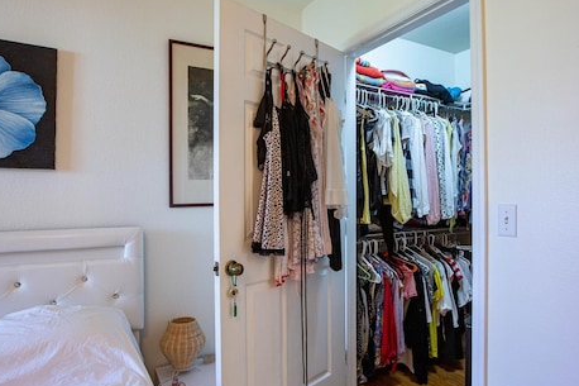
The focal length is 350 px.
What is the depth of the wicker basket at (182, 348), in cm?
185.0
